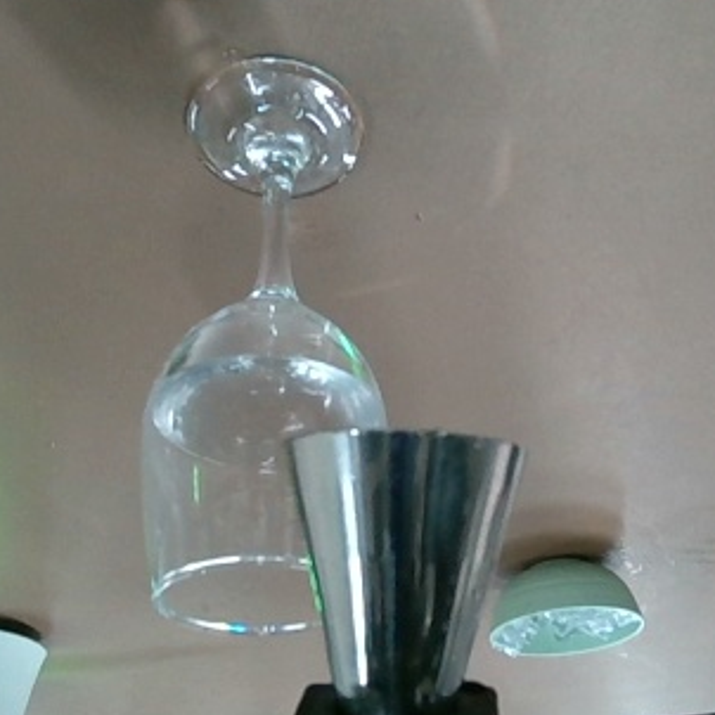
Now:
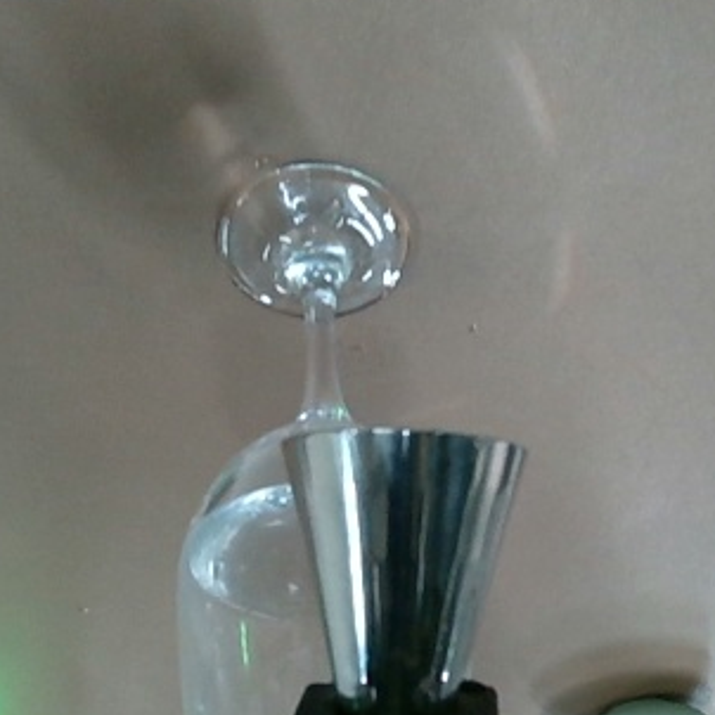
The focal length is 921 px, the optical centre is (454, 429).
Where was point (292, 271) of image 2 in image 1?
[253, 154]
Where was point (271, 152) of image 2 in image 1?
[238, 45]
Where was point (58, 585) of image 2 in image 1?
[28, 421]
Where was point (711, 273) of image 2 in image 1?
[638, 183]
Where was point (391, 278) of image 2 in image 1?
[345, 164]
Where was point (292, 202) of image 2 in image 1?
[257, 90]
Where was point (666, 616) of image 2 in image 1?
[586, 486]
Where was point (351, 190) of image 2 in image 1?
[311, 85]
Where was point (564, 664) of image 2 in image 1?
hidden
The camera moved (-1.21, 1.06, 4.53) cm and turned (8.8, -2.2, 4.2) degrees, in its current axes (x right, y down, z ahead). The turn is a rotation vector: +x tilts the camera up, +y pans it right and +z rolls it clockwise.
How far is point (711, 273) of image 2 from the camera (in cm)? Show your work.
Same point in image 1: (638, 183)
Lens distortion: small
With the camera's turn undone = (638, 183) rotated by (-8.8, 2.2, -4.2) degrees = (656, 315)
Parallax in x = 656 - 711 = -55 px
Pixels from centre = 656 - 454 = 202 px
Depth = (focal length * move right - pixels from centre * move ahead) / parallax = (921 * (-1.21) - 202 * 4.53) / (-55) = (-1114.41 - 915.06) / (-55) = -2029.47 / (-55) = 36.9 cm
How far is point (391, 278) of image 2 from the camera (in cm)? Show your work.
Same point in image 1: (345, 164)
Lens distortion: small
With the camera's turn undone = (345, 164) rotated by (-8.8, 2.2, -4.2) degrees = (370, 319)
Parallax in y = 319 - 278 = 41 px
Pixels from centre = 319 - 429 = -110 px
Depth = (focal length * move down - pixels from centre * move ahead) / parallax = (921 * 1.06 - (-110) * 4.53) / 41 = (976.26 - (-498.3)) / 41 = 1474.56 / 41 = 36.0 cm
